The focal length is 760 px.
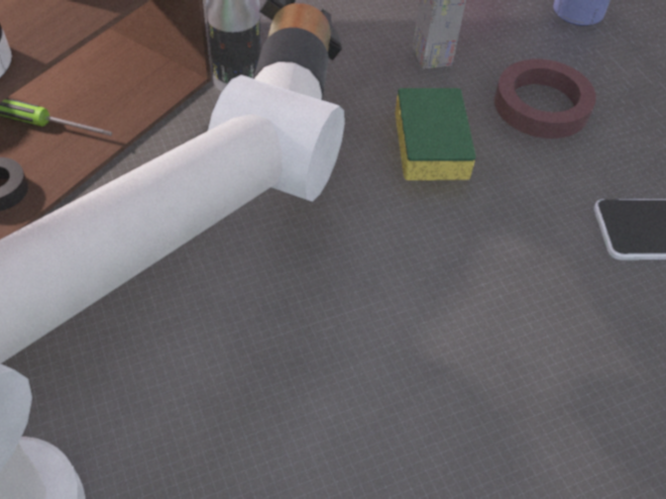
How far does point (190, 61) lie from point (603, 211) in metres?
0.49

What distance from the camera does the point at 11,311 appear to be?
40.6 cm

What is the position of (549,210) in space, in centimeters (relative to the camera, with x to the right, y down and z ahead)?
(22.5, -4.1, 79.1)

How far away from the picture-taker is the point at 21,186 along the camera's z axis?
0.75 metres

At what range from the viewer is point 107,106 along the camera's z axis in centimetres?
84.9

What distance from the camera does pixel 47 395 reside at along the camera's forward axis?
63.8 centimetres

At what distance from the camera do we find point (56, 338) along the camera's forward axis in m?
0.67

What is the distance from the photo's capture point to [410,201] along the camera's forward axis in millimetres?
790

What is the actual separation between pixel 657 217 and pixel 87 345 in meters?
0.57

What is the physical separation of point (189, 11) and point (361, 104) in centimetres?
21.7

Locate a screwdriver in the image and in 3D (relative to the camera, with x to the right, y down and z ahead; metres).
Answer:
(34, 115), at (-0.322, -0.145, 0.810)

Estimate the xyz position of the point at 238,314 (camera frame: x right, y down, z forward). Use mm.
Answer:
(-87, 60, 696)

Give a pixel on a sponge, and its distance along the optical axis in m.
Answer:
(434, 135), 0.801 m

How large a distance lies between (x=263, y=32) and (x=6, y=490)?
0.65m

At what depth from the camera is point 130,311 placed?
692 mm

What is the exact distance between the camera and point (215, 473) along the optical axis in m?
0.60
